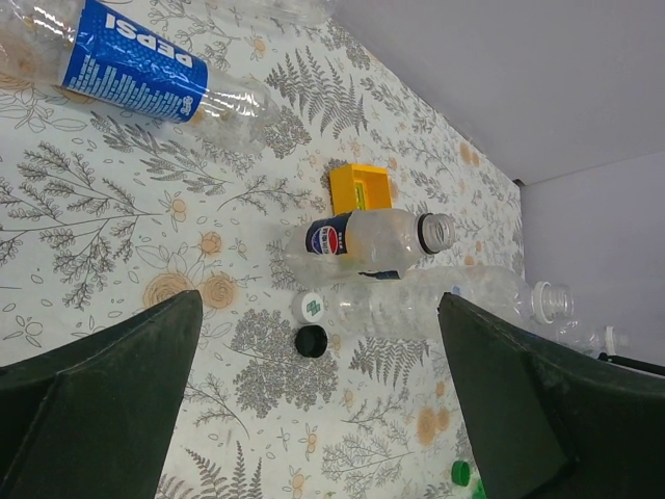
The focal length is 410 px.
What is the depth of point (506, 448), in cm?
9.7
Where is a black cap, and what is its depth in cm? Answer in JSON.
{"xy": [310, 338], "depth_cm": 38.3}
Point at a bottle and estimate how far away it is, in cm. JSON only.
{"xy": [372, 244], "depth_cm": 30.5}
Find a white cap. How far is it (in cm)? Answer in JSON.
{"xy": [308, 309], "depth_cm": 37.7}
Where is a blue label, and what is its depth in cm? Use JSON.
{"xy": [123, 64], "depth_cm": 24.1}
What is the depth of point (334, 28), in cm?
48.7
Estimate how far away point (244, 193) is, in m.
0.360
